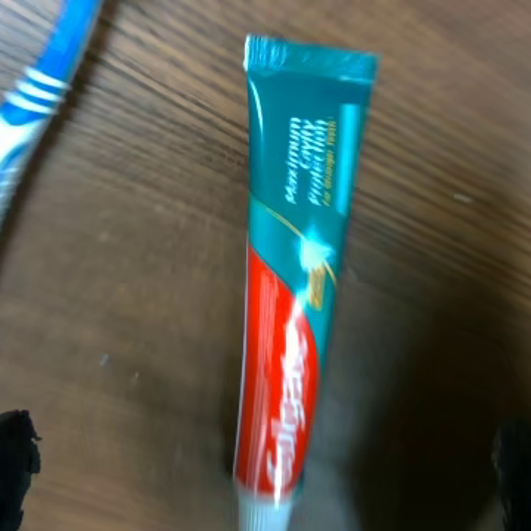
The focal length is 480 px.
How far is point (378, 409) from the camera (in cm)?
17.0
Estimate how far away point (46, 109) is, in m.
0.119
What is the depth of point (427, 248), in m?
0.152
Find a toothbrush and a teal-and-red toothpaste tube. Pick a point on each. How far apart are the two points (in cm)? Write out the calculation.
Toothbrush: at (11, 126), depth ≈ 11.8 cm
Teal-and-red toothpaste tube: at (310, 81), depth ≈ 12.1 cm
Difference in the image plane ≈ 7.5 cm
Depth difference = 12.1 - 11.8 = 0.3 cm
Straight-line distance = √(difference in the image plane² + depth difference²) = √(7.5² + 0.3²) = 7.5 cm
